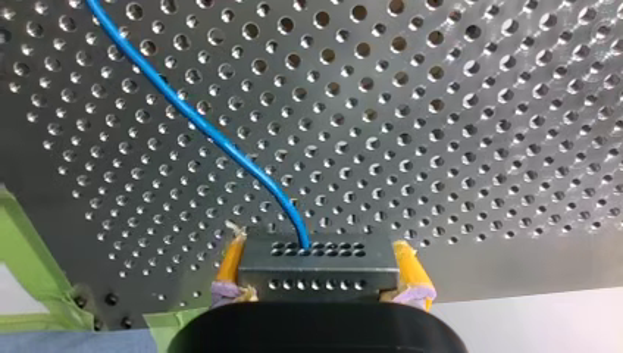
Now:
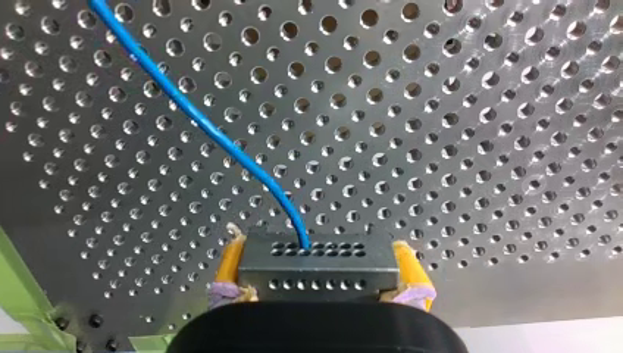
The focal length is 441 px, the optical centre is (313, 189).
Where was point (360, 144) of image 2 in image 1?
[354, 130]
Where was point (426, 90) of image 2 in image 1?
[413, 78]
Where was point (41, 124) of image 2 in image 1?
[60, 114]
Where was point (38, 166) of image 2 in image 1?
[58, 154]
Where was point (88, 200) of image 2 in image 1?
[104, 185]
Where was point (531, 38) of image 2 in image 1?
[507, 30]
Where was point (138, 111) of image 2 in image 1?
[149, 101]
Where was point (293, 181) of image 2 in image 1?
[293, 165]
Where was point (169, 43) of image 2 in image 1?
[176, 38]
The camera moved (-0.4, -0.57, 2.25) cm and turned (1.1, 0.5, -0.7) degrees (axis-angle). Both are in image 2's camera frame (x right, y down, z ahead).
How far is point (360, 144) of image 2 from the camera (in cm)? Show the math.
In image 1: (354, 130)
Lens distortion: small
Corrected for the turn = (354, 130) rotated by (-1.1, -0.5, 0.7) degrees = (351, 139)
Disparity in x = 351 - 360 = -9 px, too small to triangulate
Depth ≈ 26.4 cm
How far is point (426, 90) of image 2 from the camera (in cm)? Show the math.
In image 1: (413, 78)
Lens distortion: small
Corrected for the turn = (413, 78) rotated by (-1.1, -0.5, 0.7) degrees = (410, 88)
Disparity in x = 410 - 426 = -16 px
Pixels from centre = 410 - 313 = 97 px
Depth = (focal length · move right - pixels from centre · move ahead) / disparity = (441 · (-0.4) - 97 · 2.25) / (-16) = (-176.4 - 218.25) / (-16) = -394.65 / (-16) = 24.7 cm
